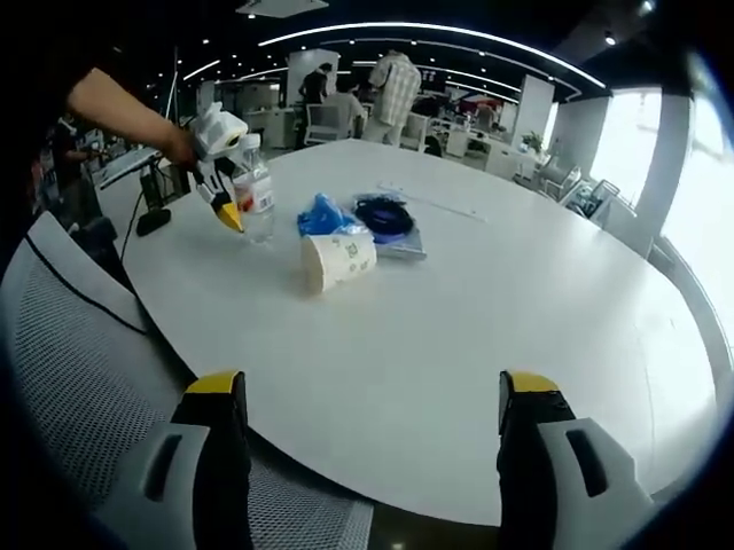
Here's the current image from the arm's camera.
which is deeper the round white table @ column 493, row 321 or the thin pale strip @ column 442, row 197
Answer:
thin pale strip
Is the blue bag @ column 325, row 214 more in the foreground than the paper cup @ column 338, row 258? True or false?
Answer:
false
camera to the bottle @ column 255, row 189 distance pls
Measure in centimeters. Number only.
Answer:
30.6
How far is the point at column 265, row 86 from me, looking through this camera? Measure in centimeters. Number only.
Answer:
416.6
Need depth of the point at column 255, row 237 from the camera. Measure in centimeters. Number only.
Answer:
35.0
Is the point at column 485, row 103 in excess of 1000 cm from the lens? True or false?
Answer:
false
